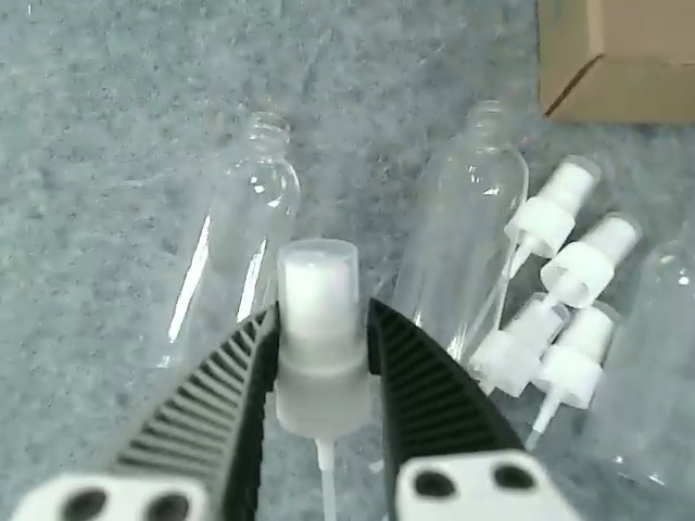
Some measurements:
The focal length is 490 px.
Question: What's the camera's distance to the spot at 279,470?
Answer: 0.206 m

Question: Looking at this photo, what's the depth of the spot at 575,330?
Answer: 0.201 m

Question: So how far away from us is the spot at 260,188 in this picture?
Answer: 0.224 m

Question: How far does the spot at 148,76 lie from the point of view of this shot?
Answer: 0.235 m

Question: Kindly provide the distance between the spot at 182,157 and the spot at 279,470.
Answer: 0.146 m

